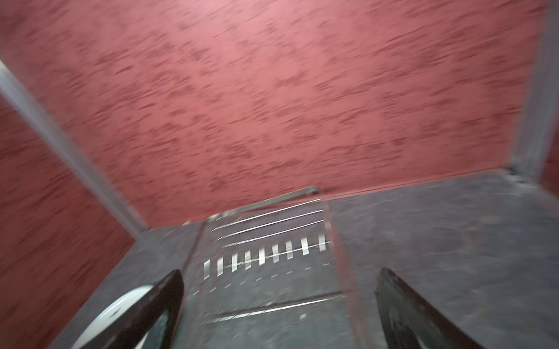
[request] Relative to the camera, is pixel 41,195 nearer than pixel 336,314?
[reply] No.
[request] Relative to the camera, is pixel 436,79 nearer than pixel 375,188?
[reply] Yes.
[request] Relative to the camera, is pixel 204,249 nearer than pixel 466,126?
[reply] No.
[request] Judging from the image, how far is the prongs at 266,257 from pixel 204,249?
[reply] 0.216 m.
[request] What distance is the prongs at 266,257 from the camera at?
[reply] 0.492 m.
